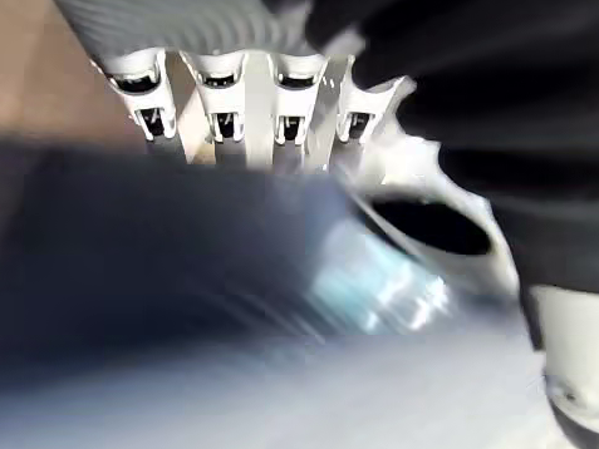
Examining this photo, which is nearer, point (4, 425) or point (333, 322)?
point (4, 425)

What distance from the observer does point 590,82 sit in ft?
0.131

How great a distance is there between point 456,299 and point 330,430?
0.036 metres

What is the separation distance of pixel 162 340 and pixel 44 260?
23mm

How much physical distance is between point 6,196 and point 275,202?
4.9 cm

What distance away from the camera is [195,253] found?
71mm

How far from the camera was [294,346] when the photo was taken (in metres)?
0.069

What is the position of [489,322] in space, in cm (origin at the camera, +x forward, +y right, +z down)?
(8.1, 3.9, 2.0)

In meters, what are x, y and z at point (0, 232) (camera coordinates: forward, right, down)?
(0.059, -0.048, 0.001)

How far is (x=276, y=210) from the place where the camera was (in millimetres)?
84

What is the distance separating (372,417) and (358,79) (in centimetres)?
6.3

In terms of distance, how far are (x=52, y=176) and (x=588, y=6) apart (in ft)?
0.230

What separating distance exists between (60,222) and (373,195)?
0.347 feet

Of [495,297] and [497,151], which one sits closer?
[497,151]

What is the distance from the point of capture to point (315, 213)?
0.087 metres

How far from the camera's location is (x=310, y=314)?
73 millimetres

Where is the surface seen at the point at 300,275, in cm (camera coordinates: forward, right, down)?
(7.8, 0.0, 1.0)

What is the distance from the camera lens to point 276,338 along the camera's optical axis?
0.068m

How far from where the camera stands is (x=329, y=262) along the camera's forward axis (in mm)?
82

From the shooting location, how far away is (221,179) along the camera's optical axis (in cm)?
7.9

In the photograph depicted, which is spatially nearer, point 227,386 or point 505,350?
point 227,386
